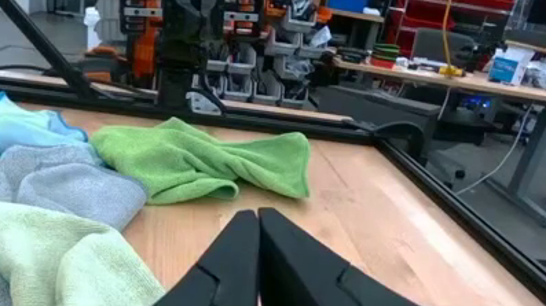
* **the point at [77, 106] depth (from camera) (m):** 0.694
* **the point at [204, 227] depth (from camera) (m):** 0.449
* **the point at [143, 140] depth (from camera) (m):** 0.504
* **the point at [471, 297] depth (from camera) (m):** 0.440
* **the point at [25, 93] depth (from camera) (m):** 0.671
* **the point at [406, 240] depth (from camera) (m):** 0.515
